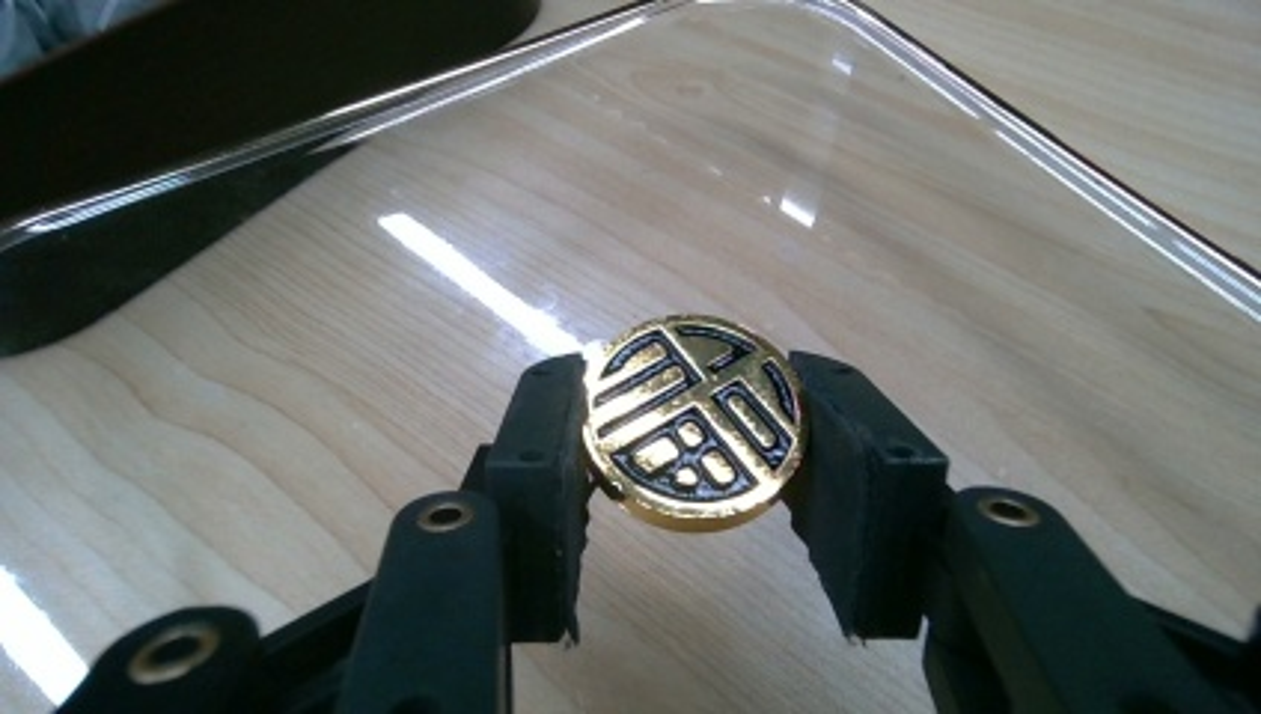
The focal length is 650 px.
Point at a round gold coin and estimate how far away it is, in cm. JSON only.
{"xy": [694, 417], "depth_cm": 8.5}
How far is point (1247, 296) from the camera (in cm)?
18.1
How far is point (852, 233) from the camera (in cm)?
19.7
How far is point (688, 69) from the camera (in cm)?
24.2
